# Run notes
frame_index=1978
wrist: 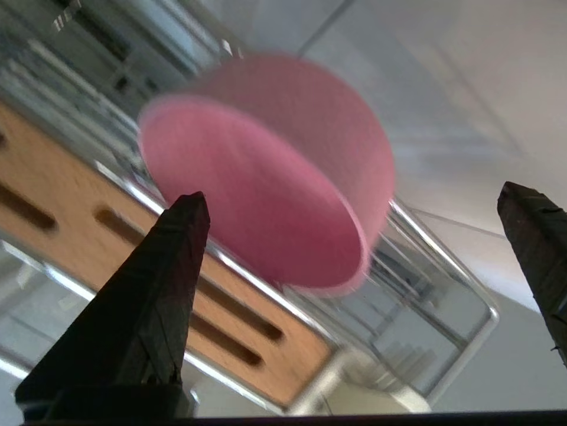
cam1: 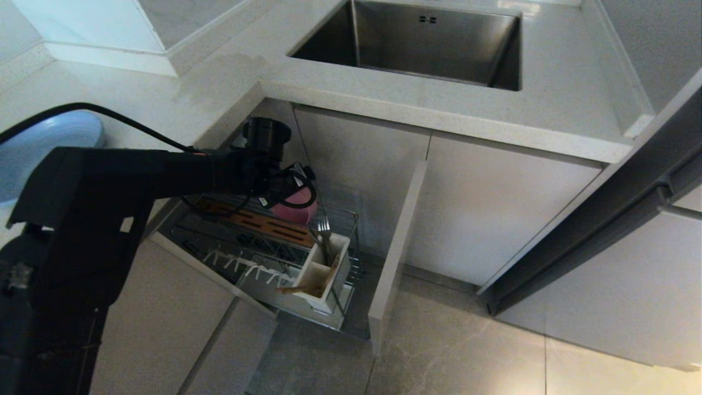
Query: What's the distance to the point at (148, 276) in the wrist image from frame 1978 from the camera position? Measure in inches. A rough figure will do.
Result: 4 inches
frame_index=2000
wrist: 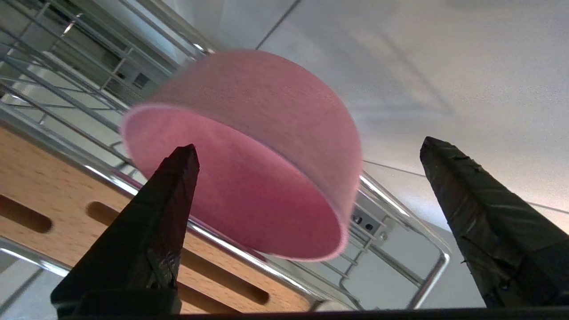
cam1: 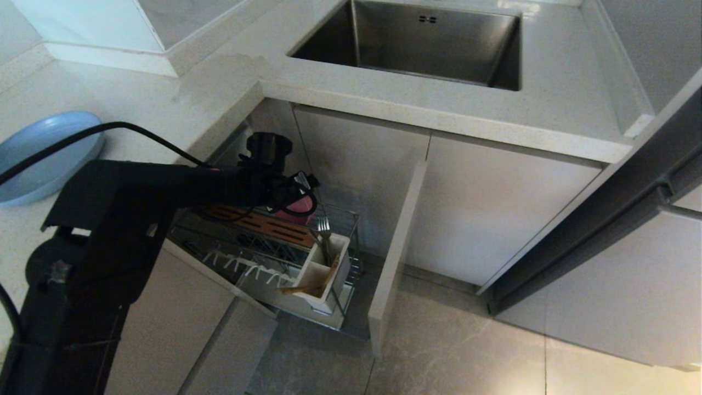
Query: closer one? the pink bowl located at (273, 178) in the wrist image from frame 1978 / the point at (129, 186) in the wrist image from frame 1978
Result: the point at (129, 186) in the wrist image from frame 1978
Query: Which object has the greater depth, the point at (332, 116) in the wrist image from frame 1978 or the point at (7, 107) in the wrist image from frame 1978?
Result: the point at (7, 107) in the wrist image from frame 1978
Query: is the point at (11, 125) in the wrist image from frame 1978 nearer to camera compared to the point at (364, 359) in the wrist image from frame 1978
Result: yes
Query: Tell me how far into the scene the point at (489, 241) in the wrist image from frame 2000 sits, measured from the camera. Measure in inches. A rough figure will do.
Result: 3 inches
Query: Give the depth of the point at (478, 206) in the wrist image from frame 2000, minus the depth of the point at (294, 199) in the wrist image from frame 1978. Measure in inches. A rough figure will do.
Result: -6 inches
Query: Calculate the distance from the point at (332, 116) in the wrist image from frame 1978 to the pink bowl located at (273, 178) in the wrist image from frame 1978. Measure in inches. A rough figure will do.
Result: 3 inches
